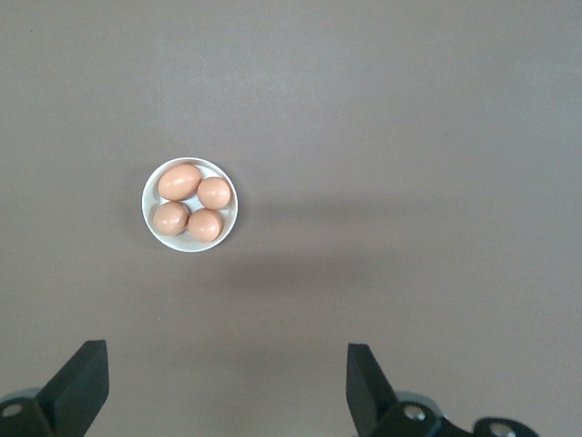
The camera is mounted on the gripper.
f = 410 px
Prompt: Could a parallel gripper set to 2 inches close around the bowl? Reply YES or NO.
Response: NO.

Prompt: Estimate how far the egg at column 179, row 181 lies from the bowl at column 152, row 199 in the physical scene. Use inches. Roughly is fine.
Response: 2

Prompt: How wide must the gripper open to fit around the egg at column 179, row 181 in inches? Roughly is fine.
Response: 2

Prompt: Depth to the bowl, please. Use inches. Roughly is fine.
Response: 21

